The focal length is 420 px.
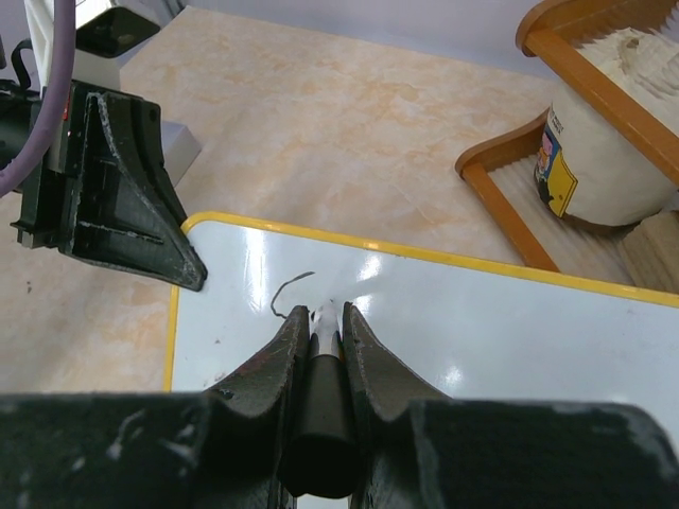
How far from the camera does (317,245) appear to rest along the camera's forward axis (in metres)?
0.236

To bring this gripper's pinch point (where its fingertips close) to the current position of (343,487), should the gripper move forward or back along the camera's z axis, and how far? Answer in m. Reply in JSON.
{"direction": "back", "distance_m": 0.074}

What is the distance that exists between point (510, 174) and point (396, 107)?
0.173 m

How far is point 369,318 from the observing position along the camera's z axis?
0.230 metres

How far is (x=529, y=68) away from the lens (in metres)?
0.525

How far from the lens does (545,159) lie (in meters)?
0.379

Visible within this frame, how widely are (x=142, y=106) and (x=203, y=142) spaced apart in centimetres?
31.0

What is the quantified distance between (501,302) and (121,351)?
14.85 inches

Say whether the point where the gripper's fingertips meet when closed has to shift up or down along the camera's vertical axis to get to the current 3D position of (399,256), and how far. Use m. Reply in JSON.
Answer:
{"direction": "up", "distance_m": 0.021}

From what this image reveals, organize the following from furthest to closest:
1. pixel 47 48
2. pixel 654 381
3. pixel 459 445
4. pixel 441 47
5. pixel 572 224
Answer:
pixel 441 47 → pixel 572 224 → pixel 47 48 → pixel 654 381 → pixel 459 445

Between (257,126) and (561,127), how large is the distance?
0.368m

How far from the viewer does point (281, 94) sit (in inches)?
22.63

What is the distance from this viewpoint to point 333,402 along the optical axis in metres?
0.085

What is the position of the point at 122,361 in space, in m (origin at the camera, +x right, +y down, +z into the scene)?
(-0.218, 0.104, 0.414)

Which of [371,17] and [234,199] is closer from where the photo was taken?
[234,199]

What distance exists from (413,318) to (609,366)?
94 mm

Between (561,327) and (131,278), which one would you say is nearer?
(561,327)

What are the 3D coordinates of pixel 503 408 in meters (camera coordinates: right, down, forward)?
(0.014, 0.013, 0.035)

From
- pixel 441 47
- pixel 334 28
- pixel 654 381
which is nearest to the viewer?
pixel 654 381

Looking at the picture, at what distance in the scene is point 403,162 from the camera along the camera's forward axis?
1.583 ft

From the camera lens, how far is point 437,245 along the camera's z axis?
1.390 feet

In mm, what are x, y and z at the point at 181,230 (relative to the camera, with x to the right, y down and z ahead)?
(-98, -17, 258)

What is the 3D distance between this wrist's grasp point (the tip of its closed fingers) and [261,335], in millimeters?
115

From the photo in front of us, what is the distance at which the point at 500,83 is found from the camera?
51.9 cm

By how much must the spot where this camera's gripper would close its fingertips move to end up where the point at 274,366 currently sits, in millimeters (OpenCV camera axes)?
(-11, 4, -56)

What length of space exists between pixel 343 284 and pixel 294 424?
156 mm

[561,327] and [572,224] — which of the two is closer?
[561,327]
